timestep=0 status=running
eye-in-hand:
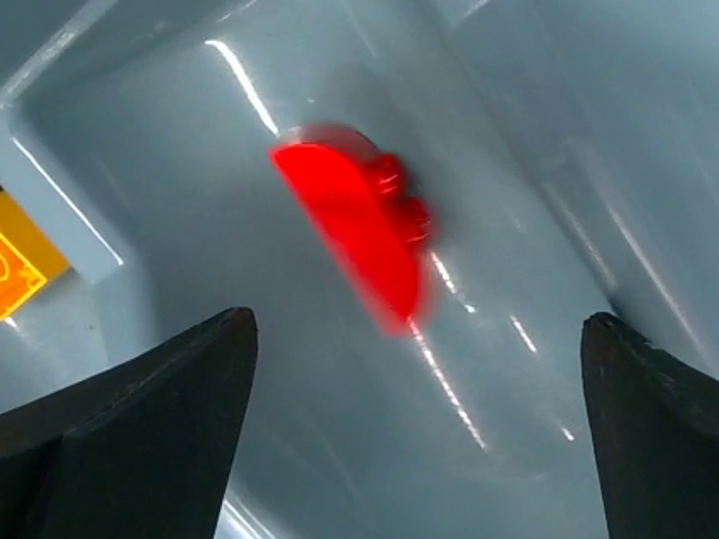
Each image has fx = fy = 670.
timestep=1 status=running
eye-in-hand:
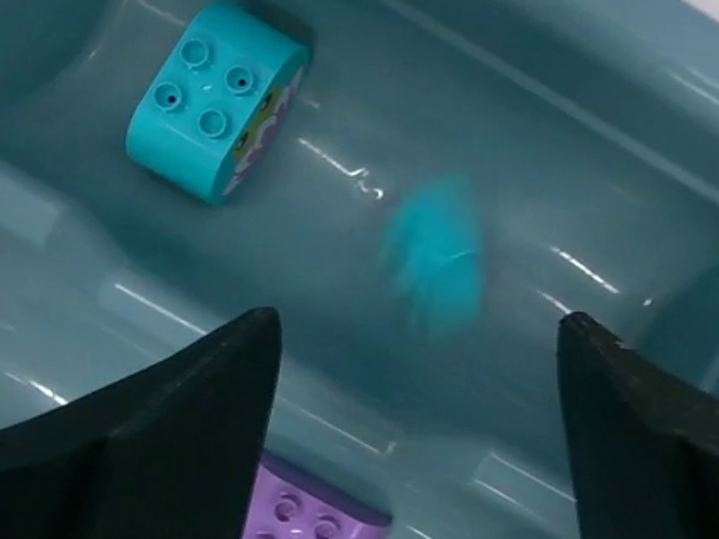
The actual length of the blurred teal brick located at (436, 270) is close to 0.052 meters.
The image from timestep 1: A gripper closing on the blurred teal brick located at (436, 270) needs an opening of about 0.034 meters.
